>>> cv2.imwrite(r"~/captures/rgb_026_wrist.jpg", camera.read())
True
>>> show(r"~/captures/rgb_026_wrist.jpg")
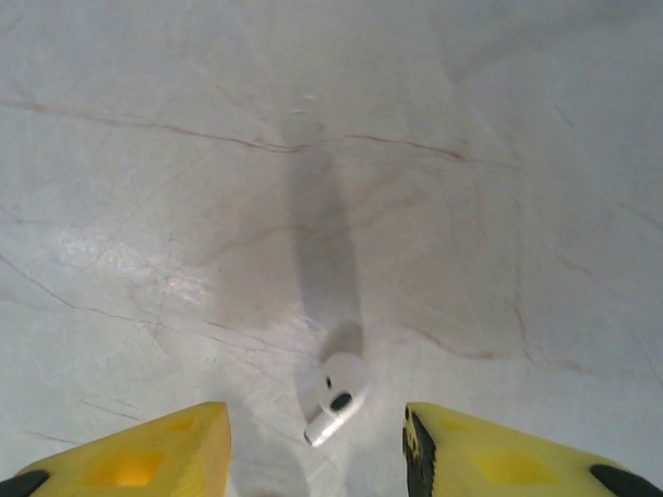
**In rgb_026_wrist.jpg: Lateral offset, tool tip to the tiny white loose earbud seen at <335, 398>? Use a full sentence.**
To line the gripper up with the tiny white loose earbud seen at <335, 398>, it needs to move 0.2 inches right.

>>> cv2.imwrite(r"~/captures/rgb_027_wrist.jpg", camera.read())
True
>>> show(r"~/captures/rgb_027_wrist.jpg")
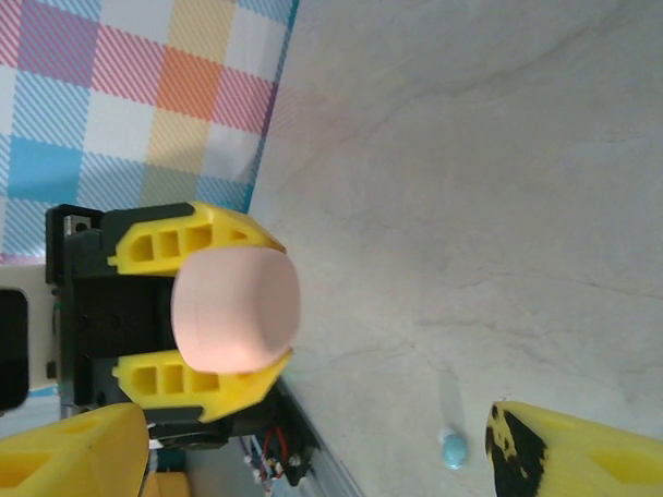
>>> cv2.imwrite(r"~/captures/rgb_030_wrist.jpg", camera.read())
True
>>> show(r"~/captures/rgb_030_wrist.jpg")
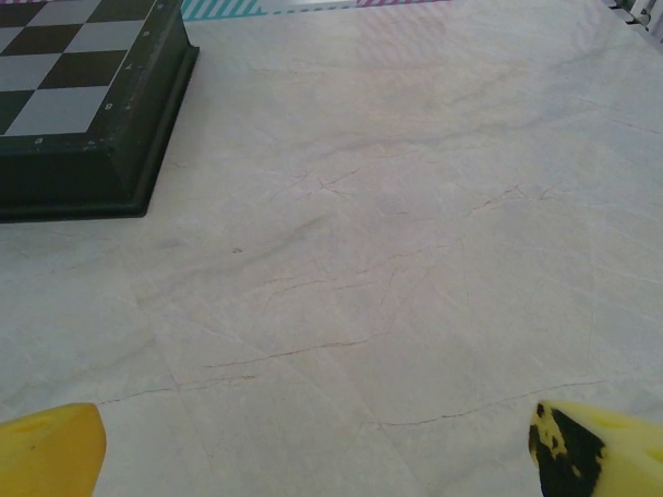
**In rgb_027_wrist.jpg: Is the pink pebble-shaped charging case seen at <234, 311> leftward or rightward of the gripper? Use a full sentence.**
In the photo, the pink pebble-shaped charging case seen at <234, 311> is found to the left of the gripper.

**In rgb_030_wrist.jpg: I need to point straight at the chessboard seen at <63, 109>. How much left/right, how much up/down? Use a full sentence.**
To aim the arm at the chessboard seen at <63, 109>, jog it 4.9 inches left and 1.9 inches up.

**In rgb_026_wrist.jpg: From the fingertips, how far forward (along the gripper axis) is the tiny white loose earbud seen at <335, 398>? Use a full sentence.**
In the gripper's forward direction, the gap from the tips to the tiny white loose earbud seen at <335, 398> measures 0.7 inches.

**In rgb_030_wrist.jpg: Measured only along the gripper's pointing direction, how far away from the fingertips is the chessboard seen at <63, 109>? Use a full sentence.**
Along where the gripper points, the separation between its tips and the chessboard seen at <63, 109> is 6.2 inches.

